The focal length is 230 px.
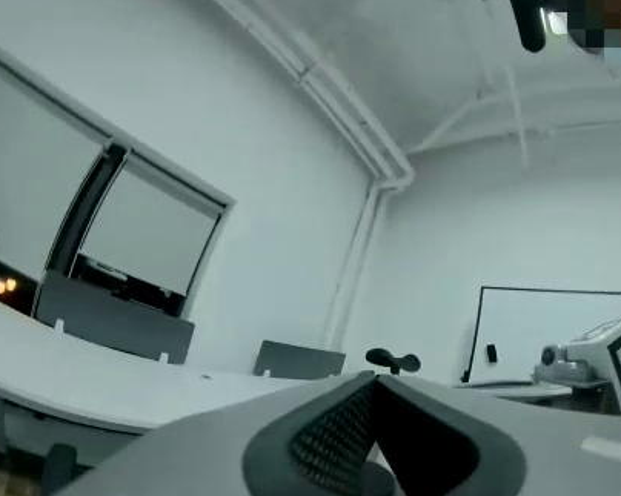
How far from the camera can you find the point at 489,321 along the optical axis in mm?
1101

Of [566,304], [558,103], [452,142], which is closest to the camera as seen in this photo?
[566,304]

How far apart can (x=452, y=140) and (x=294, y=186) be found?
1740mm

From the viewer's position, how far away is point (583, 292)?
73.2 centimetres

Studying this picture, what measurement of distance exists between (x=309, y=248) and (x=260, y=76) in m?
1.382

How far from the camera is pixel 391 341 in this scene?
1749 mm

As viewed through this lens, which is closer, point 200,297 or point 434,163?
point 200,297

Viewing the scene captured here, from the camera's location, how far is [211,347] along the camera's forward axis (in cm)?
136.0

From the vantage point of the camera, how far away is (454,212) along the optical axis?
1855 millimetres

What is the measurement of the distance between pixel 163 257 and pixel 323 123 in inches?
64.22

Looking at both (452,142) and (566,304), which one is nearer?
(566,304)

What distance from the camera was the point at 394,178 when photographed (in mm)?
2163

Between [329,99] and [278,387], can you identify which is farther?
[329,99]

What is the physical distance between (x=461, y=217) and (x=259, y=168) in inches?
67.95

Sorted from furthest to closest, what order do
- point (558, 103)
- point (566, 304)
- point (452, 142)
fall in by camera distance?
point (452, 142) → point (558, 103) → point (566, 304)

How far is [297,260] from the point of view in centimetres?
179.0

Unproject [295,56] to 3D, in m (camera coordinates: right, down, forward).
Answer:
(-0.175, -1.351, 1.432)

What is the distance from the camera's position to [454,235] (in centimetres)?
175.8

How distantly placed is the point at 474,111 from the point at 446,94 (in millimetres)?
338

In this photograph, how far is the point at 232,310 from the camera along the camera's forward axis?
1.467 m

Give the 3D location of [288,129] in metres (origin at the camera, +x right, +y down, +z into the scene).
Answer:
(-0.201, -0.916, 1.756)

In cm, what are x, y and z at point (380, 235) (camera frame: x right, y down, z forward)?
(72.0, -13.5, 234.3)

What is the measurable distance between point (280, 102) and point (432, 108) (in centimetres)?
159.9
